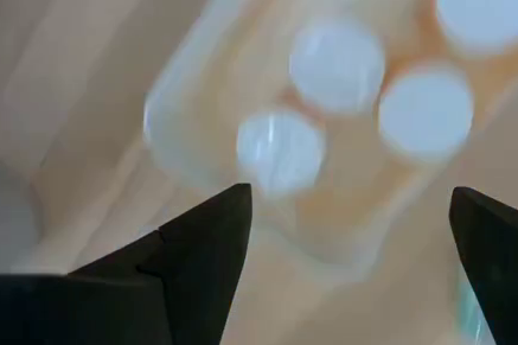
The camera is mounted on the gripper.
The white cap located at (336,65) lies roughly 0.084 m from the fingertips.
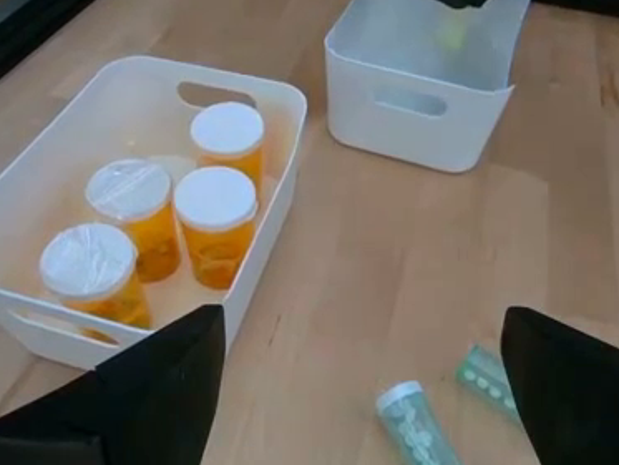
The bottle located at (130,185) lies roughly 0.223 m from the fingertips.
